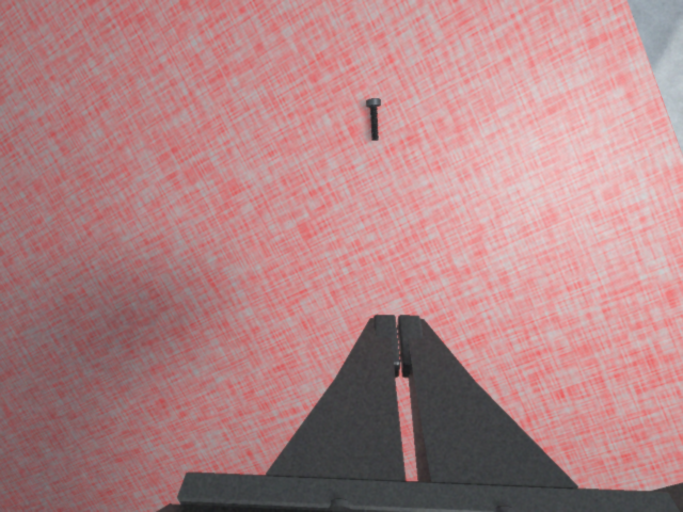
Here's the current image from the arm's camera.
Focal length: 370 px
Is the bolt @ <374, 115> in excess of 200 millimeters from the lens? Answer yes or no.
yes
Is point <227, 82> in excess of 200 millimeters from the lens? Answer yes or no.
yes
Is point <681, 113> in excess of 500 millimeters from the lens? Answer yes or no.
yes
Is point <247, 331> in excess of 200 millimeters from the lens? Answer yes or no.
yes
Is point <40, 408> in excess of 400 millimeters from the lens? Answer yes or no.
yes
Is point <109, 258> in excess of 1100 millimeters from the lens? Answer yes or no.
no
